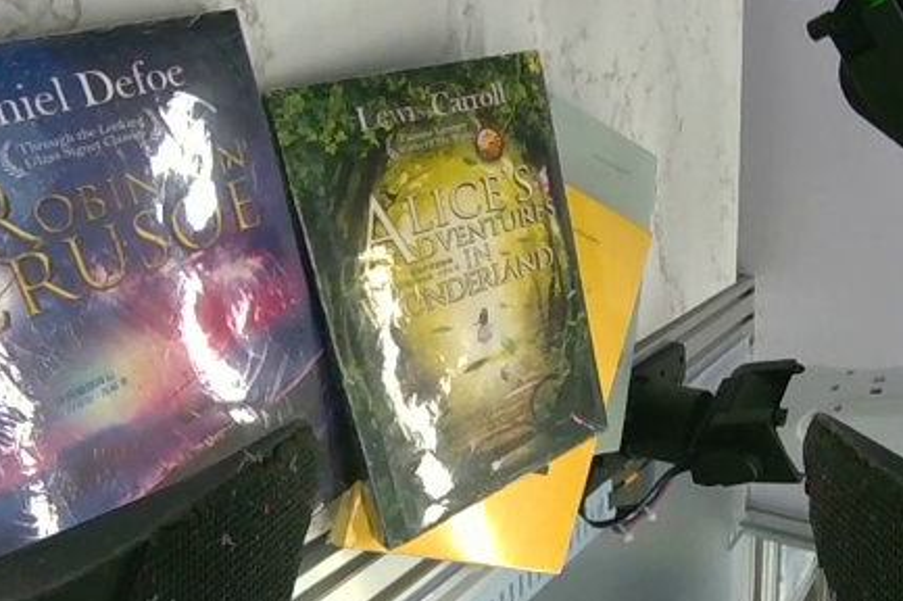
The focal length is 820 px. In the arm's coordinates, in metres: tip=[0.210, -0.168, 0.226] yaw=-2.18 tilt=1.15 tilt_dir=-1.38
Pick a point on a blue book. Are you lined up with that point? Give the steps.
Blue book: pixel (105, 324)
Going straight down, the gripper lands at: (27, 325)
Error right in the picture ≈ 0.024 m
Error up in the picture ≈ -0.004 m
Picture right, in the arm's axes = (cos(yaw), sin(yaw)) = (cos(-2.18), sin(-2.18)) = (-0.572, -0.820)
Picture up, in the arm's axes = (-sin(yaw), cos(yaw)) = (0.820, -0.572)
Move = error right × picture right + error up × picture up = 0.024 × (-0.572, -0.820) + (-0.004) × (0.820, -0.572) = (-0.017, -0.017) m
New position = tip + move = (0.210, -0.168) + (-0.017, -0.017) = (0.193, -0.185) m
Length of the move = √((-0.017)² + (-0.017)²) = 0.024 m
Lined up (within 0.02 m)? 0.024 ≥ 0.02, so no
